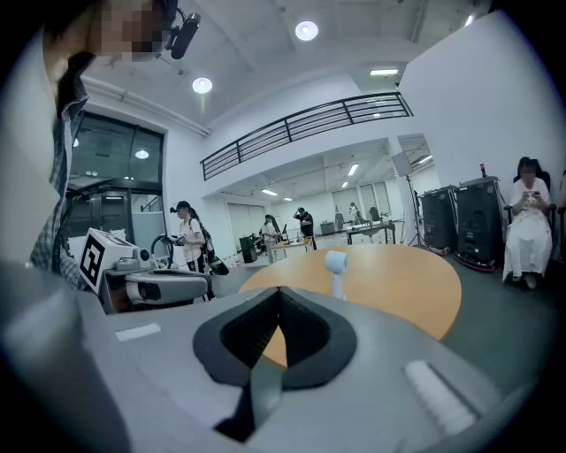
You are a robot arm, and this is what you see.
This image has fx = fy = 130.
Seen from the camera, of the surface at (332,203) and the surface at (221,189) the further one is the surface at (332,203).
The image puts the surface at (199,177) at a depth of 3.38 metres.
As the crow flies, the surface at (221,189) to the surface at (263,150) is 1.51 metres.
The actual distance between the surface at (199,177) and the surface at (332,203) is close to 4.87 metres.
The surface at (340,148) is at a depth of 2.28 metres.
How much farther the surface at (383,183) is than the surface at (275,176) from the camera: 0.93 metres.
